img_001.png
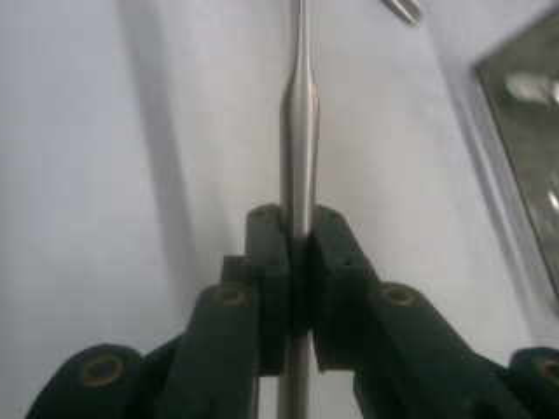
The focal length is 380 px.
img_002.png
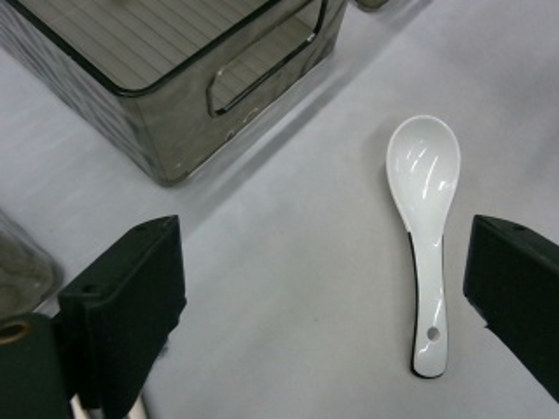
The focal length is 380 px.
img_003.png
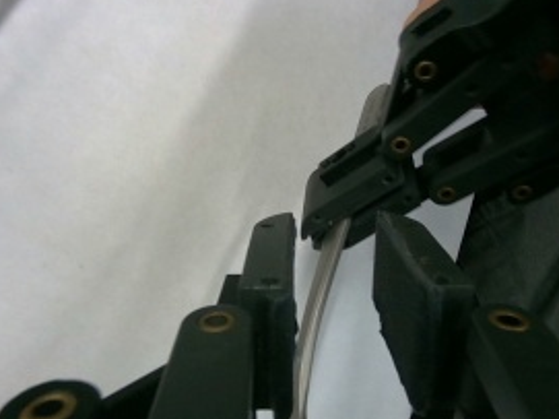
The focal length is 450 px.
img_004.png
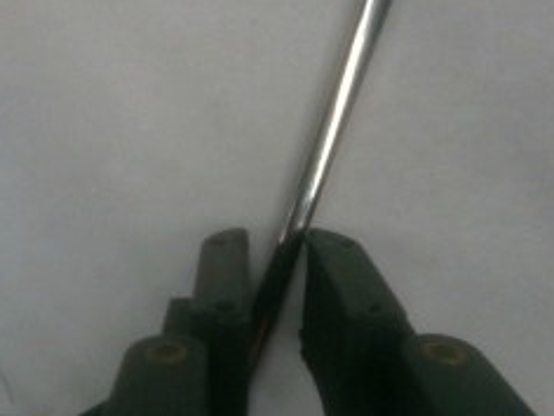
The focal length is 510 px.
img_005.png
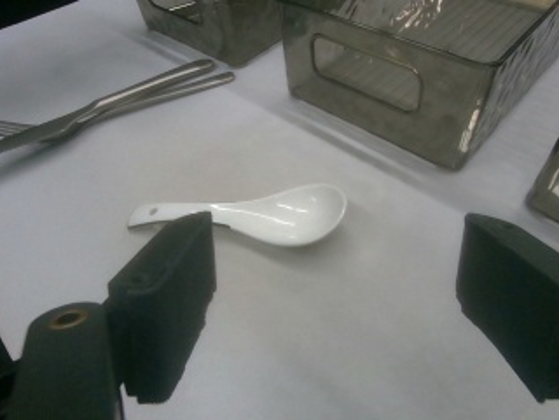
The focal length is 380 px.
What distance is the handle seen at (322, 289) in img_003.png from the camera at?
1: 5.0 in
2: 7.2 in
1
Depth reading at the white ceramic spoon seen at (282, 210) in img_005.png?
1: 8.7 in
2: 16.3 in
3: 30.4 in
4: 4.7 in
1
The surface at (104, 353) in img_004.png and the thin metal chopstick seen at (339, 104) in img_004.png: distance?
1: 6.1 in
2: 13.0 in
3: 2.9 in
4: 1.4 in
3
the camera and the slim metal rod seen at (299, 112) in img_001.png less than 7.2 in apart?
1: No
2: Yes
2
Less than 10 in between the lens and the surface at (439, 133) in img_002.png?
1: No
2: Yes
2
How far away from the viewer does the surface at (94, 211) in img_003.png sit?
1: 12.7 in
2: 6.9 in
2
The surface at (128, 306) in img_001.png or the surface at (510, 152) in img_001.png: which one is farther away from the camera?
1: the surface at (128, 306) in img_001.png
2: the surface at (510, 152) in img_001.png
2
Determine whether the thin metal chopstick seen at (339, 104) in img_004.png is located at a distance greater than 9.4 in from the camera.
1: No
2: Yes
1
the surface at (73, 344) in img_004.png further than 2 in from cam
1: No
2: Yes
2
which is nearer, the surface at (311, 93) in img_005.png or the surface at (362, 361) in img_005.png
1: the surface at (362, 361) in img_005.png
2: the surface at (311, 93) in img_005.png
1
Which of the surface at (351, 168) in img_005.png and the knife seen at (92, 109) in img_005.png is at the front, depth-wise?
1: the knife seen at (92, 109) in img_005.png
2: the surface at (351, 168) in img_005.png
2
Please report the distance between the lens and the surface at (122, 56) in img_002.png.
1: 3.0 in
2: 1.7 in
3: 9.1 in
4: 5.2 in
3
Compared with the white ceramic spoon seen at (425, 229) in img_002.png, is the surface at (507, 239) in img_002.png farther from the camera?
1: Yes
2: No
2
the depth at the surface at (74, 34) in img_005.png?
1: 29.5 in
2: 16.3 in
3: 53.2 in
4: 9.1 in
2
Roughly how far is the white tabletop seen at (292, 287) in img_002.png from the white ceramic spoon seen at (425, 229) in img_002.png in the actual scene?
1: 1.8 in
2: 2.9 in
2
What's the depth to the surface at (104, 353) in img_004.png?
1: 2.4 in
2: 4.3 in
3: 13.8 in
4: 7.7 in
2
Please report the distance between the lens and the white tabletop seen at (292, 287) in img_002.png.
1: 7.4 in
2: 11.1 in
1
